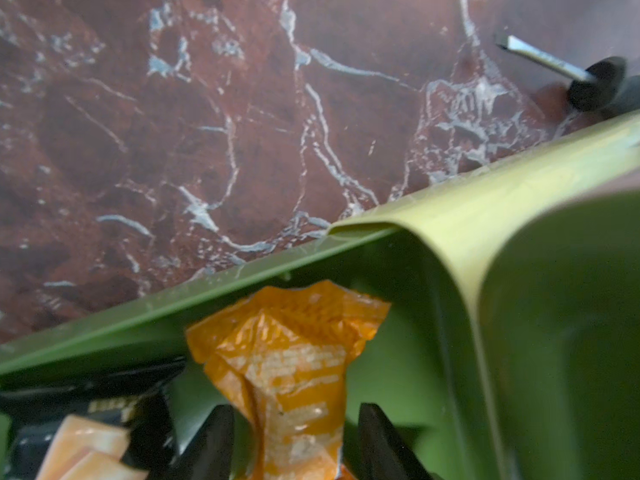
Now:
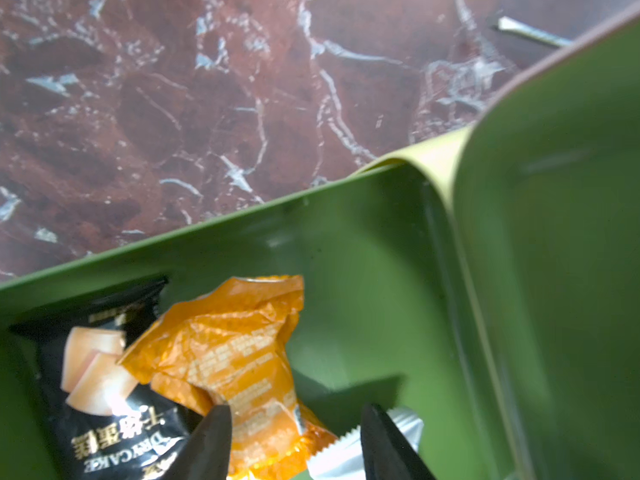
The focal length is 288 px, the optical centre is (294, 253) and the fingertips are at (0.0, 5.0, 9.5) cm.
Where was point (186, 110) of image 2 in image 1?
[134, 128]
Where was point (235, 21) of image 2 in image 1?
[200, 17]
